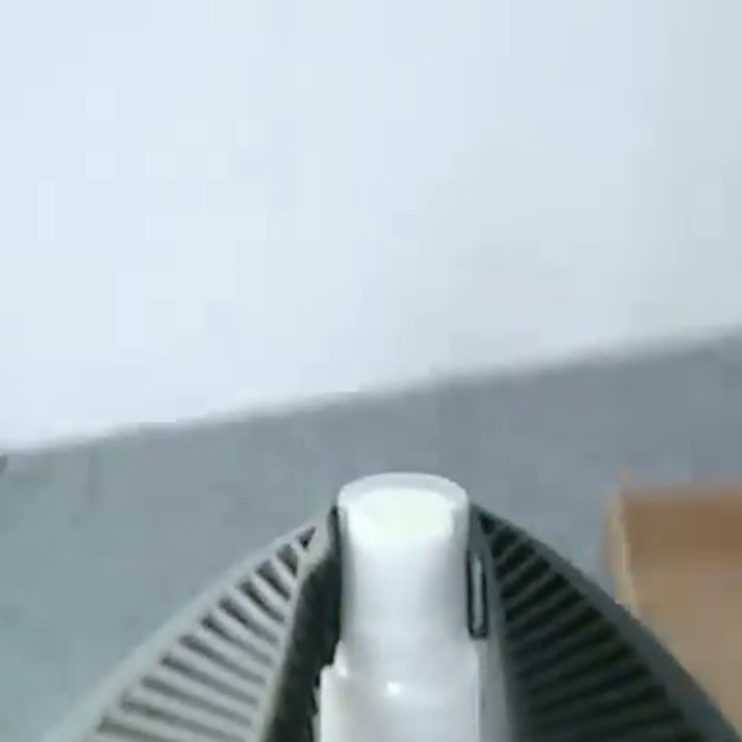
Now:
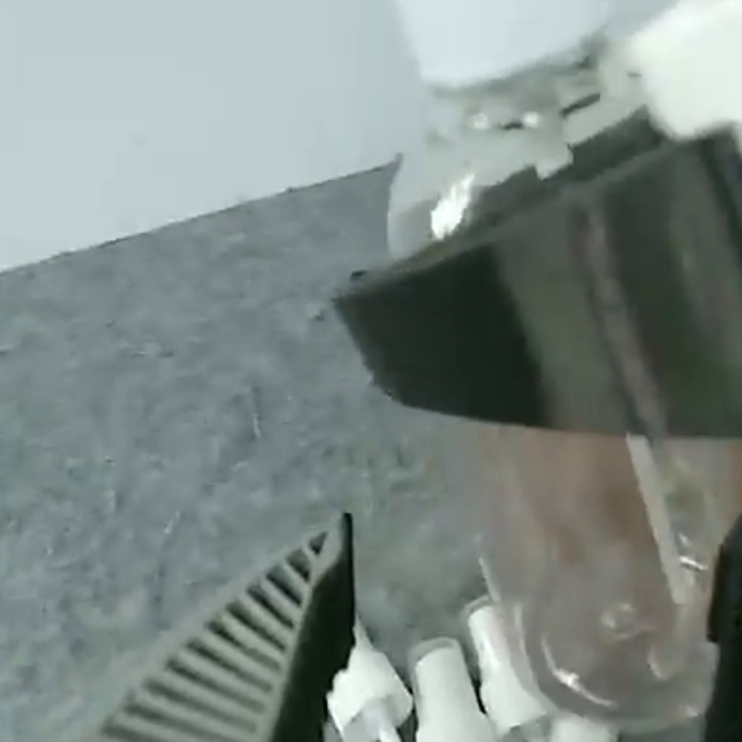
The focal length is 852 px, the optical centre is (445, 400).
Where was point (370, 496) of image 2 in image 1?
hidden
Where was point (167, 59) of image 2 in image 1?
[410, 234]
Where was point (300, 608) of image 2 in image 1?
on the gripper
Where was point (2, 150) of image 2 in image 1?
[274, 290]
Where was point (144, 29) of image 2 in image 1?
[398, 212]
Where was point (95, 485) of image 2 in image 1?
hidden
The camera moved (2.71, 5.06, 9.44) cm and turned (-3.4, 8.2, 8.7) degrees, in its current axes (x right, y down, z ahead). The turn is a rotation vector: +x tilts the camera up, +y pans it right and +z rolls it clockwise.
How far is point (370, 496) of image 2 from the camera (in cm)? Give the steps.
Same point in image 1: hidden, so can't triangulate
Depth by eye ≈ 35.2 cm
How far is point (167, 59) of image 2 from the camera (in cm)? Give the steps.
Same point in image 1: (410, 234)
Lens distortion: small
Corrected for the turn = (410, 234) rotated by (3.4, -8.2, -8.7) degrees = (256, 194)
Parallax in y = 194 - 59 = 135 px
Pixels from centre = 194 - 400 = -206 px
Depth = (focal length × move down - pixels from centre × move ahead) / parallax = (852 × 5.06 - (-206) × 9.44) / 135 = (4311.12 - (-1944.64)) / 135 = 6255.76 / 135 = 46.3 cm
